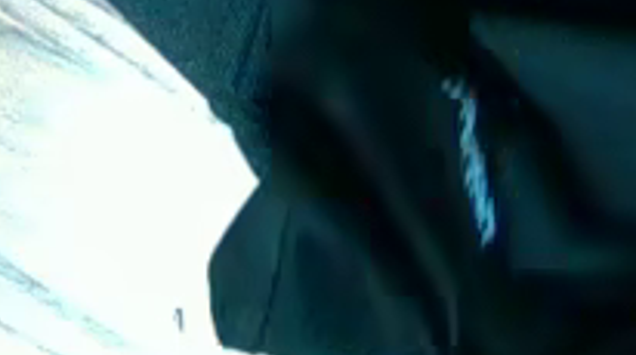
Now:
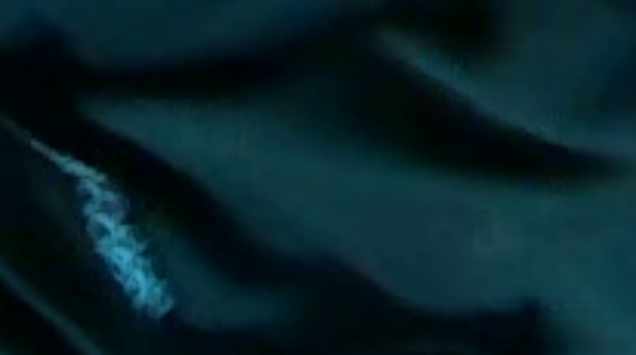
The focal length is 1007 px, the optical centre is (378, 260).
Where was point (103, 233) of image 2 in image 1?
[467, 159]
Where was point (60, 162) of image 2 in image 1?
[439, 75]
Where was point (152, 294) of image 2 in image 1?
[485, 223]
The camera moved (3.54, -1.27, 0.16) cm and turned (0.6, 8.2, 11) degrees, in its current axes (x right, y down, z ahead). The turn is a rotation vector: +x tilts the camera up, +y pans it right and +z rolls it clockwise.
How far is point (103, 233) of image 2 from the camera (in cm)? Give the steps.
In image 1: (467, 159)
Lens distortion: small
Without the rotation = (467, 159) rotated by (-0.6, -8.2, -11) degrees = (304, 168)
Shift in x = 304 - 103 = 201 px
Pixels from centre = 304 - 378 = -74 px
Depth = (focal length * move right - pixels from centre * move ahead) / shift = (1007 * 3.54 - (-74) * 0.16) / 201 = (3564.78 - (-11.84)) / 201 = 3576.62 / 201 = 17.8 cm
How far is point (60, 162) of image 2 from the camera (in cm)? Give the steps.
In image 1: (439, 75)
Lens distortion: small
Without the rotation = (439, 75) rotated by (-0.6, -8.2, -11) degrees = (260, 91)
Shift in x = 260 - 60 = 200 px
Pixels from centre = 260 - 378 = -118 px
Depth = (focal length * move right - pixels from centre * move ahead) / shift = (1007 * 3.54 - (-118) * 0.16) / 200 = (3564.78 - (-18.88)) / 200 = 3583.66 / 200 = 17.9 cm
